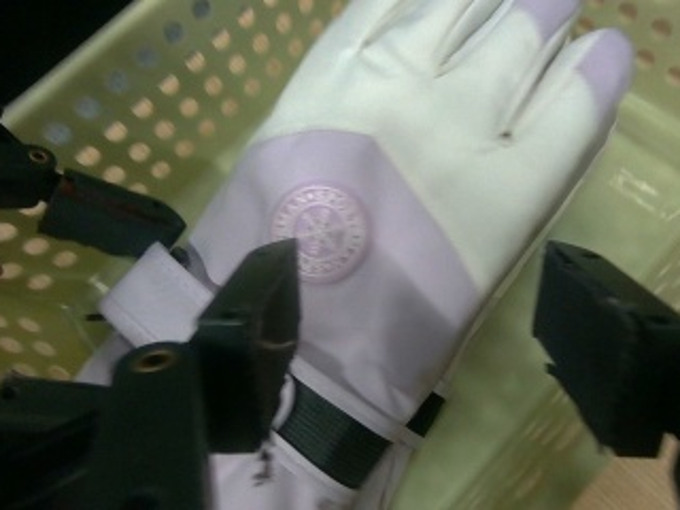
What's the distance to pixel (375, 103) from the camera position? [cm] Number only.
15.0

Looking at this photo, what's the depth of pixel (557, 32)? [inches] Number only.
6.1

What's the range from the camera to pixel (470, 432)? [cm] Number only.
17.5

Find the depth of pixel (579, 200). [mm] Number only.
194

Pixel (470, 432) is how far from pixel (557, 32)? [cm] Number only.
15.0

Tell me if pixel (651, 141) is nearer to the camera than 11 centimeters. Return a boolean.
False

